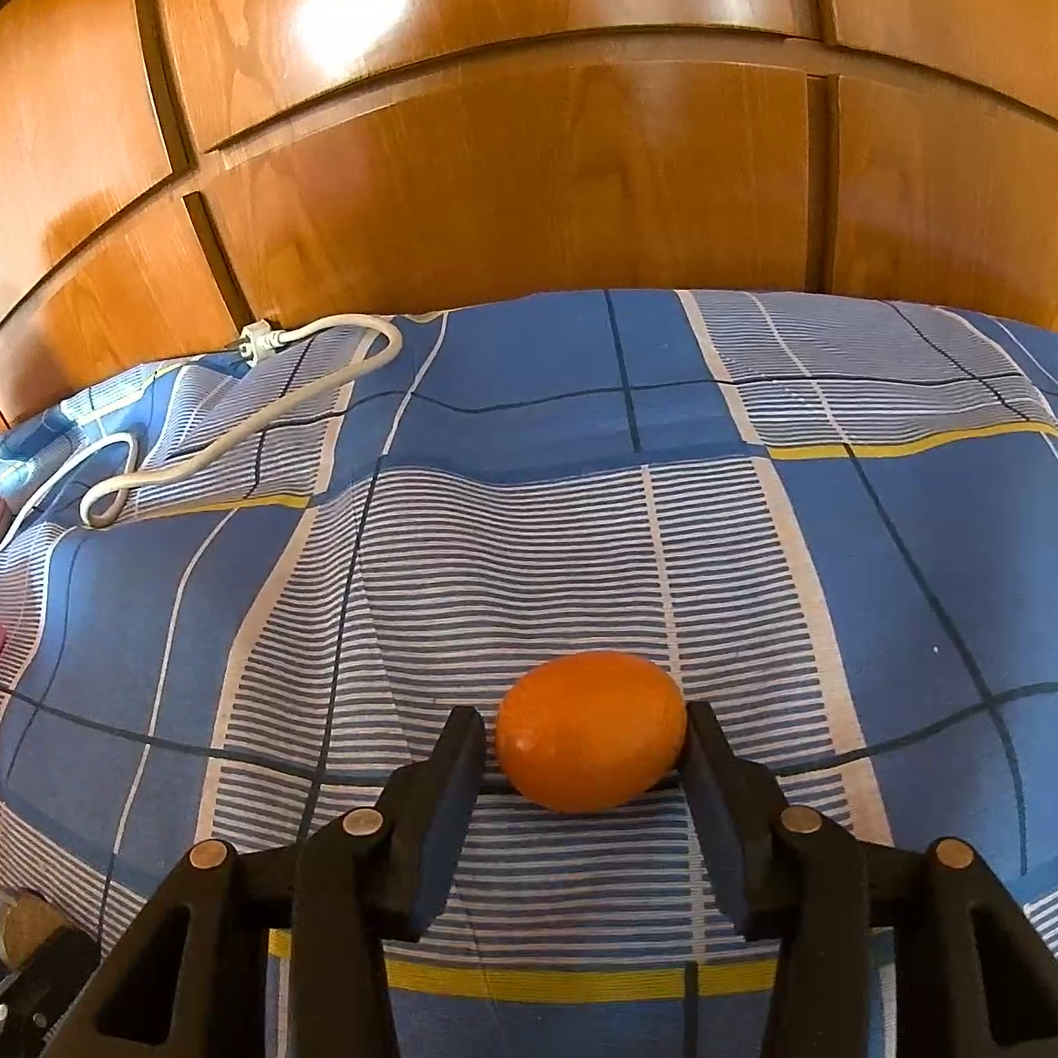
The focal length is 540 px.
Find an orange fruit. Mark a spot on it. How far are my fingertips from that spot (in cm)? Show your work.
Where the fingertips would meet: at (582, 720), depth ~ 12.9 cm
Orange fruit: at (592, 728), depth ~ 9.7 cm
Ahead = object depth - fingertip depth = 9.7 - 12.9 = -3.2 cm
Right of the fingertips ~ 0.2 cm
Down from the fingertips ~ -0.8 cm
Total distance = sqrt(ahead**2 + right**2 + down**2) = sqrt((-3.2)**2 + 0.2**2 + (-0.8)**2) = 3.3 cm
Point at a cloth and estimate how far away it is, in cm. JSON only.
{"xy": [956, 574], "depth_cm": 12.9}
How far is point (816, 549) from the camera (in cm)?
14.6
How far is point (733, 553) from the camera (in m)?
0.150
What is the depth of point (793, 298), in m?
0.256
